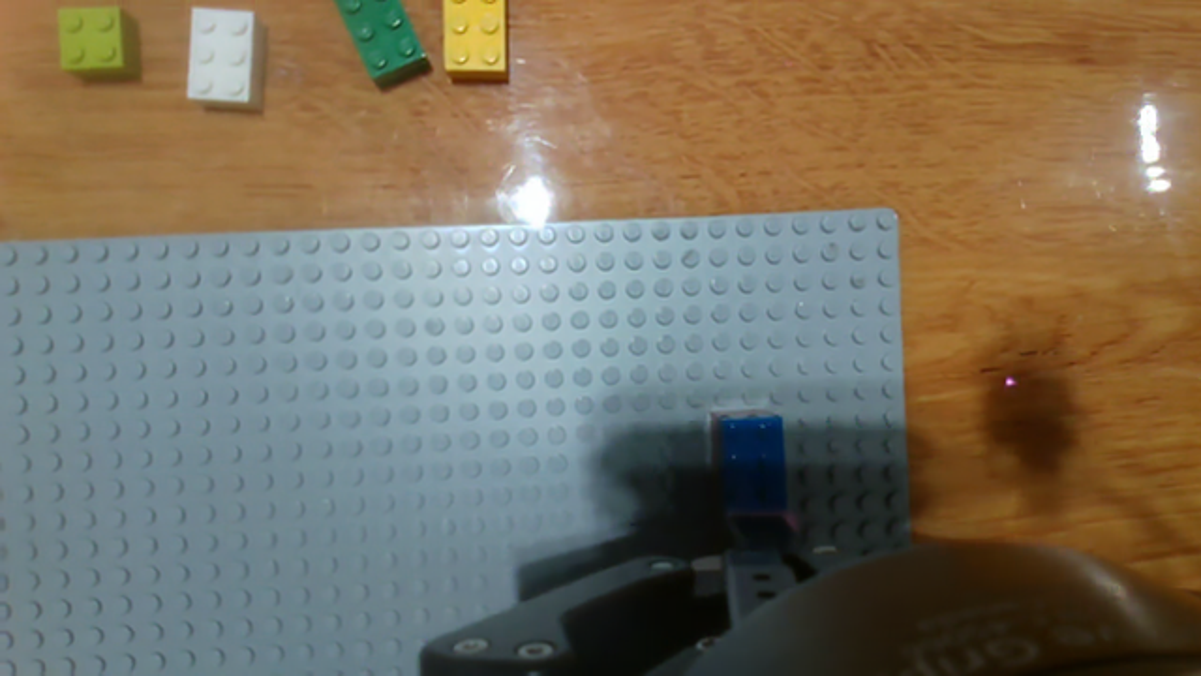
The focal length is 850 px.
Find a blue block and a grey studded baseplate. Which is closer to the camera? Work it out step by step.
Blue block: pixel (753, 434), depth ≈ 20.4 cm
Grey studded baseplate: pixel (334, 421), depth ≈ 23.4 cm
Compare the depths: 20.4 < 23.4
Answer: blue block
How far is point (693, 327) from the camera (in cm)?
23.9
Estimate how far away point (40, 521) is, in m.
0.23
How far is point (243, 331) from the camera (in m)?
0.23
